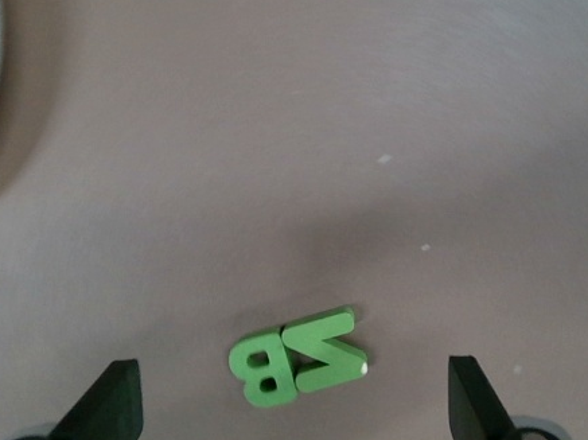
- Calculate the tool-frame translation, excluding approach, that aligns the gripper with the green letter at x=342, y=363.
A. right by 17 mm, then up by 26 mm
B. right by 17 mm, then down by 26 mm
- B. right by 17 mm, then down by 26 mm
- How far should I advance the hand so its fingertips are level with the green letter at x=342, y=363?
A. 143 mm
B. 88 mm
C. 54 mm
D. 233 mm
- C. 54 mm
